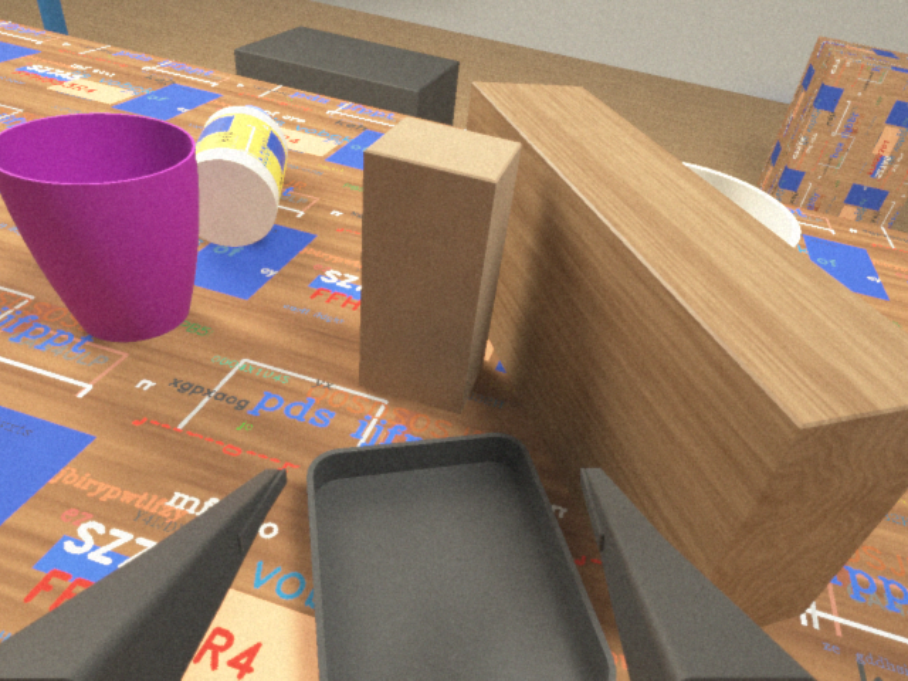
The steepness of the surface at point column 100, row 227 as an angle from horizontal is 85°.
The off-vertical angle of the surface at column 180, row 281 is 12°.
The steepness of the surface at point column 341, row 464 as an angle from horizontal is 90°.
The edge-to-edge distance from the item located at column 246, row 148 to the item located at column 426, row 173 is 4 in.
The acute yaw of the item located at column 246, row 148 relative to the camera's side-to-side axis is 83°.
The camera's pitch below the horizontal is 38°.
